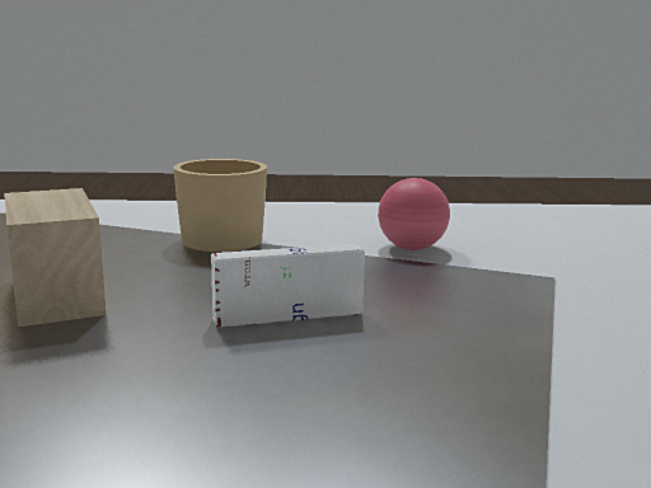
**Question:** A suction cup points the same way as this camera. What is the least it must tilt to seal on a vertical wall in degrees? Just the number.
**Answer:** 16

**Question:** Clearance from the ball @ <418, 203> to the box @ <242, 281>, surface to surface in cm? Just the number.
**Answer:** 8.0

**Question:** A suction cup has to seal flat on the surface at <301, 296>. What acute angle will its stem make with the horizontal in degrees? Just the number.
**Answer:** 0

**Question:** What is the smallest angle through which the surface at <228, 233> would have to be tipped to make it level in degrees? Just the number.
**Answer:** 86

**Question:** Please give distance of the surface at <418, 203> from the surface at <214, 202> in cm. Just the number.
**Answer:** 10.8

